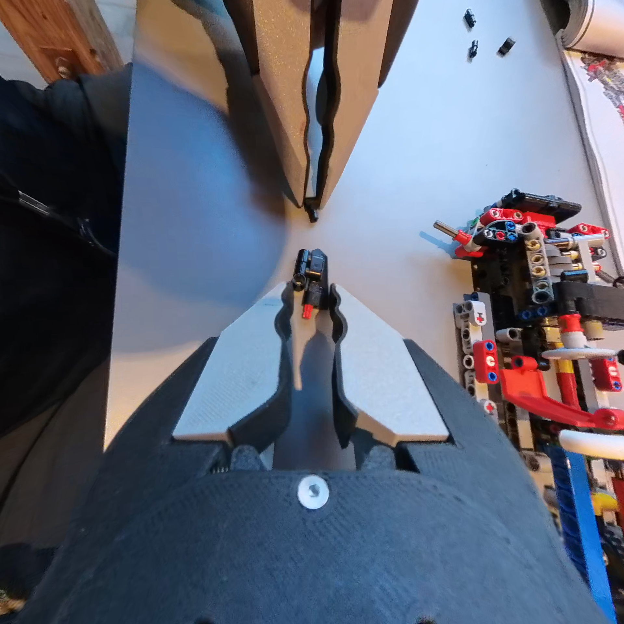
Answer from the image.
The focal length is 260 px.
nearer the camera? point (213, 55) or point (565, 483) point (565, 483)
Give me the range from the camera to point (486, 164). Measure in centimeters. 20.5
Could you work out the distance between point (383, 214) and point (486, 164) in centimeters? 10.4
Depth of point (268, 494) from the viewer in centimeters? 4.9
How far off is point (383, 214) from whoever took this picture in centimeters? 17.8
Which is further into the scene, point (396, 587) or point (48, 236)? point (48, 236)
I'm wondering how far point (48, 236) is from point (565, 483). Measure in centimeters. 29.9
